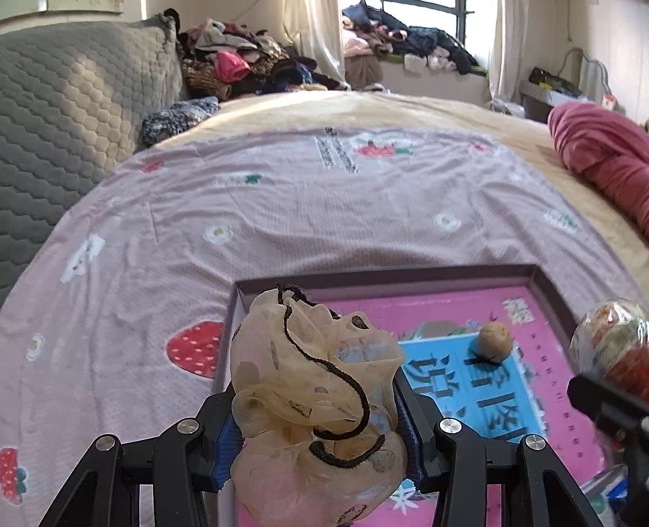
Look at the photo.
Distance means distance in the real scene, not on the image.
The spot at pixel column 272, row 385 and the spot at pixel column 422, row 348 sit about 6.8 inches from each other.
The picture puts the spot at pixel column 422, row 348 at a depth of 8.7 inches.
Behind the spot at pixel column 272, row 385, at a greater camera distance, sits the spot at pixel column 188, row 400, by 4.3 inches.
The spot at pixel column 402, row 420 sits 3.2 inches from the camera.
The nearer to the camera, of the spot at pixel column 228, row 513 and the spot at pixel column 115, row 112, is the spot at pixel column 228, row 513.
The actual distance between the spot at pixel column 228, row 513 and the spot at pixel column 402, row 420 is close to 5.3 inches.
In camera coordinates, the spot at pixel column 371, row 96 has a depth of 44.8 inches.
The spot at pixel column 188, row 400 and the spot at pixel column 115, row 112 sit about 36.4 inches from each other.
